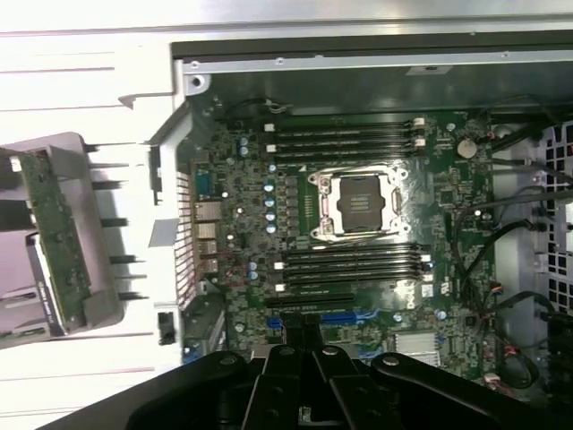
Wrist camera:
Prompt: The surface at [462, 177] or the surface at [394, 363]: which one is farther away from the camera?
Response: The surface at [462, 177] sits farther back.

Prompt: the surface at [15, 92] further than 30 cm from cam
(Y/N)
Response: Y

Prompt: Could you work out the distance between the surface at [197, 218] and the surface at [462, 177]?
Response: Around 27.3 cm.

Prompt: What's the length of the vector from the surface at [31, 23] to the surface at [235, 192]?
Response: That's roughly 27.6 cm.

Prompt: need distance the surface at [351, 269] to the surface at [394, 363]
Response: I'd say 26.5 cm.

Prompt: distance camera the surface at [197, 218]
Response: It's about 33.0 cm away.

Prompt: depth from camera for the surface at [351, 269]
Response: I'd estimate 36.5 cm.

